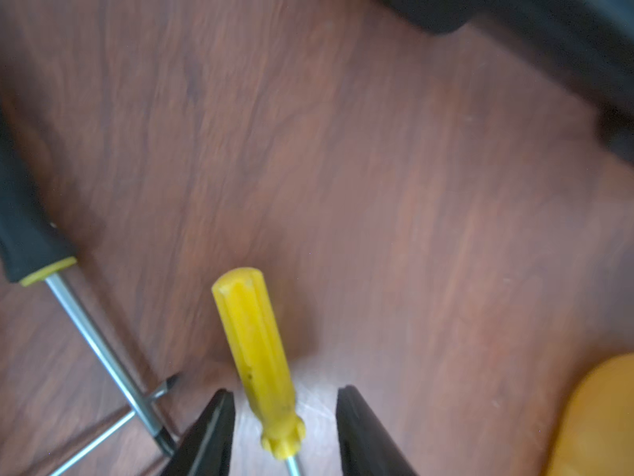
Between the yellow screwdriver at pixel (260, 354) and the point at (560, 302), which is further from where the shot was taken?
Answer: the point at (560, 302)
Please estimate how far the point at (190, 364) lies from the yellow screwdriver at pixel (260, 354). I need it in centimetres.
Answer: 3.2 centimetres
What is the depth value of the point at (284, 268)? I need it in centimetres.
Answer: 10.7 centimetres
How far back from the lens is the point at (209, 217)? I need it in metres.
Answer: 0.097 metres
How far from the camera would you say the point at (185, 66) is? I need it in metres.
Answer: 0.092 metres
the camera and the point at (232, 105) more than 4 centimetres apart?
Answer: yes
